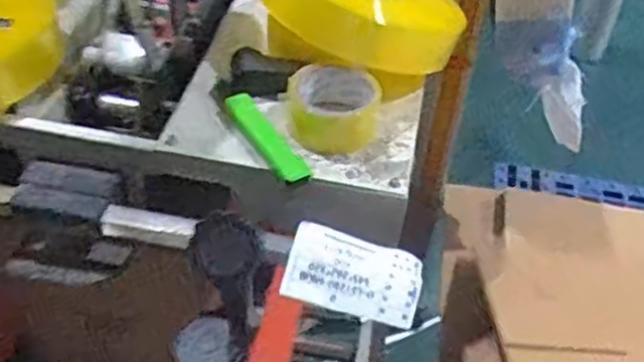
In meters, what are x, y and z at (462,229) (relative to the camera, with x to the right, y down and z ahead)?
(0.209, 0.072, 1.093)

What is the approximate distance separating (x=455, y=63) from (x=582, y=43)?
1540 millimetres

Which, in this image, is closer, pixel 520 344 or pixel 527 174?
pixel 520 344

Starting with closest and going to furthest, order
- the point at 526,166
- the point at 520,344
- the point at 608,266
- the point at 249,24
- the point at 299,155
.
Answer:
the point at 299,155 < the point at 520,344 < the point at 249,24 < the point at 608,266 < the point at 526,166

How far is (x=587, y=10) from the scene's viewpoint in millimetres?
2290

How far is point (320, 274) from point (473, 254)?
35.9 cm

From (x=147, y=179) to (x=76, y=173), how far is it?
0.236 feet

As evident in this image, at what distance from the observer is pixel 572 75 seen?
3.024ft

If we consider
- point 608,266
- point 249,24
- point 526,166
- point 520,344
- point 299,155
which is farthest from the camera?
point 526,166

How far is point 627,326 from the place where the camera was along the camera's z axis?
2.918 ft

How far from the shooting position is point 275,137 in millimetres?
736

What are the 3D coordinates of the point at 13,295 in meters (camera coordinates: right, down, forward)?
(-0.436, 0.162, 1.054)

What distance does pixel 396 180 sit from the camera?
0.722m

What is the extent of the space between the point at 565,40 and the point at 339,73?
299 mm

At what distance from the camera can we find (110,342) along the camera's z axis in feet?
3.635

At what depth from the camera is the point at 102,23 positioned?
0.885 m

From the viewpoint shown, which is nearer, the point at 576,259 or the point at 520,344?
the point at 520,344

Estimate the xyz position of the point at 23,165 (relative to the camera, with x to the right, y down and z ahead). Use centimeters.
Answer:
(-30.6, -1.6, 76.4)

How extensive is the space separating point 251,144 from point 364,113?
11.8cm

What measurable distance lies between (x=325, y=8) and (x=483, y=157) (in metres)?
1.306

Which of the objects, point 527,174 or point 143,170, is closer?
point 143,170

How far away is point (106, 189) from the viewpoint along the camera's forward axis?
0.756 m

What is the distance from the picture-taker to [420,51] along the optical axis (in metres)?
0.841
